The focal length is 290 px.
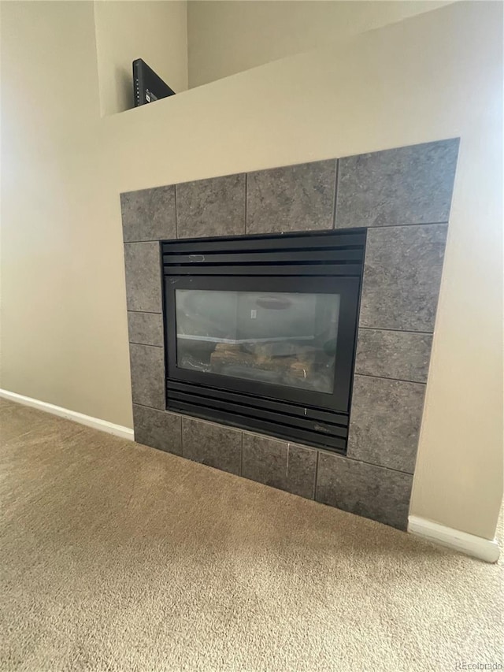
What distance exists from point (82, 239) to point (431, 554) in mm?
2092

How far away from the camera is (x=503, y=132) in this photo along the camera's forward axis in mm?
792

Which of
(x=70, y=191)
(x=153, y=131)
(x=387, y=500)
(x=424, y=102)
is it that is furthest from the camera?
(x=70, y=191)

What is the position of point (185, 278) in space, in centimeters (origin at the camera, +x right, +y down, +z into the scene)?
(-31, -27, 135)

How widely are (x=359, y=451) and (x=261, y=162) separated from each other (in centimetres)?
117

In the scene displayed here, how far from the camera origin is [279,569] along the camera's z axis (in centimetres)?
90

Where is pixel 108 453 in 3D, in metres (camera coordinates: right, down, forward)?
(-0.76, 0.62, 1.51)

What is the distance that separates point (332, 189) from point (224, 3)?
5.64ft

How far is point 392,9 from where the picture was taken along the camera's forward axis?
1.36 metres

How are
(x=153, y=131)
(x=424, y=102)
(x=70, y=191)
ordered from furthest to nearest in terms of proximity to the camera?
(x=70, y=191) → (x=153, y=131) → (x=424, y=102)

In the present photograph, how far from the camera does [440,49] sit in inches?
32.6

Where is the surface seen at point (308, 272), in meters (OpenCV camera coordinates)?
(0.22, -0.25, 1.10)

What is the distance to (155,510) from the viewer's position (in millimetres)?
1123

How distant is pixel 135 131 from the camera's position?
1328mm

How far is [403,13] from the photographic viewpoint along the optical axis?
1.34m

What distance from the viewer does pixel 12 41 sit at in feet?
5.16

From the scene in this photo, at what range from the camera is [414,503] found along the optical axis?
1046 mm

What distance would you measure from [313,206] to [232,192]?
35 centimetres

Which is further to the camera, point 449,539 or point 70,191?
point 70,191

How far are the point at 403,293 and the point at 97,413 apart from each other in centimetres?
179

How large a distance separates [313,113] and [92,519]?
1689 mm

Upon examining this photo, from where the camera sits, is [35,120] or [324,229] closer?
[324,229]
